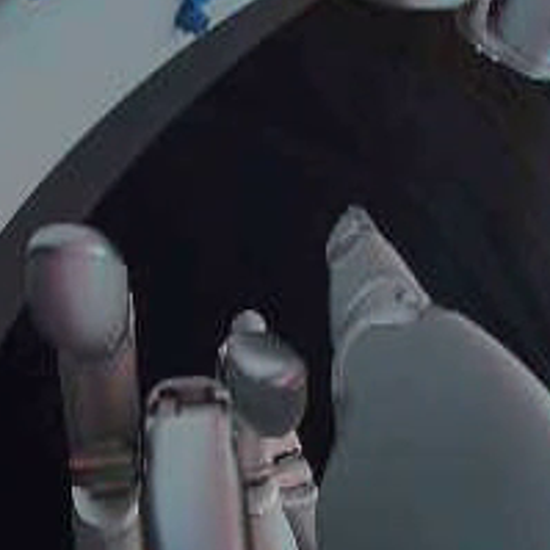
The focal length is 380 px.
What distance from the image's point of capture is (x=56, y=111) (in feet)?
0.698

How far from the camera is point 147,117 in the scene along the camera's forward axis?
360 mm

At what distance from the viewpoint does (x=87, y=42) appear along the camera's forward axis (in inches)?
7.90

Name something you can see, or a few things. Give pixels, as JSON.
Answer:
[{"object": "black table", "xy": [399, 128]}]

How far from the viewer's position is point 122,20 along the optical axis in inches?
8.61

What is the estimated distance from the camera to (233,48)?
45.7 centimetres

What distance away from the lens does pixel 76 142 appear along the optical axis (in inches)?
9.96
